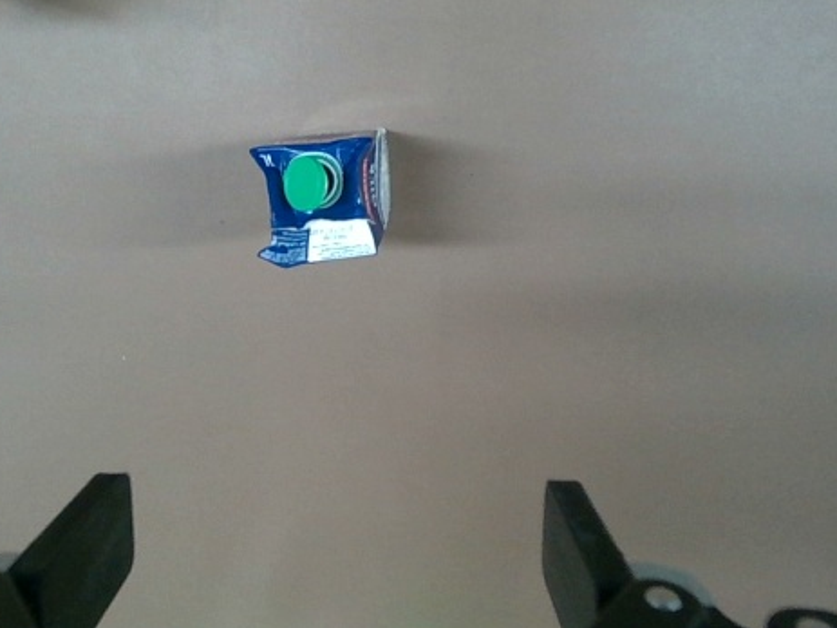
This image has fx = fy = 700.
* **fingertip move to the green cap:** left: 3 centimetres / up: 8 centimetres / forward: 23 centimetres
